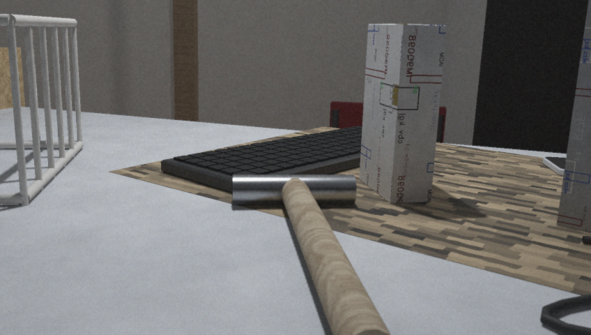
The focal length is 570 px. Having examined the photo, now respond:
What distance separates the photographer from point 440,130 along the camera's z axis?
207.6 centimetres

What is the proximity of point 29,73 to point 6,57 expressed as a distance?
0.600 metres

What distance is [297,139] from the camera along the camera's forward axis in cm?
74.0

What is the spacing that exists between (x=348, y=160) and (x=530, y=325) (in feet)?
1.167

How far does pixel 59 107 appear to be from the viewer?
2.012ft

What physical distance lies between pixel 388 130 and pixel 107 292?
29.6 centimetres

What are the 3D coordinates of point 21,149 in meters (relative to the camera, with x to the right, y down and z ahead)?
(-0.230, -0.015, 0.481)

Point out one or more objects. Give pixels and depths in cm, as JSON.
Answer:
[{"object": "hammer", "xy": [318, 242], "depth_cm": 35.9}, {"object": "box", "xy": [401, 109], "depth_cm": 51.1}, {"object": "keyboard", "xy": [272, 158], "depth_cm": 62.5}]

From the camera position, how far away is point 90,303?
323 millimetres

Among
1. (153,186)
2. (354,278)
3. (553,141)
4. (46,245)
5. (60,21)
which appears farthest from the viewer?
(553,141)

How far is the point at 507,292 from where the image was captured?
355mm

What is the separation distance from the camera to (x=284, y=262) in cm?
39.1

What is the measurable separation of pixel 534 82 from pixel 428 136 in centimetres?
148.7

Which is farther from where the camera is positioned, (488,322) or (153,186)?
(153,186)

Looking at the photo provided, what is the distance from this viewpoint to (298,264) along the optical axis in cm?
38.7

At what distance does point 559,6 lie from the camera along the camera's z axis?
177.1cm

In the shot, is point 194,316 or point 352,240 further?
point 352,240

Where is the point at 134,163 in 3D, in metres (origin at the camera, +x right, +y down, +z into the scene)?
(-0.184, -0.004, 0.656)
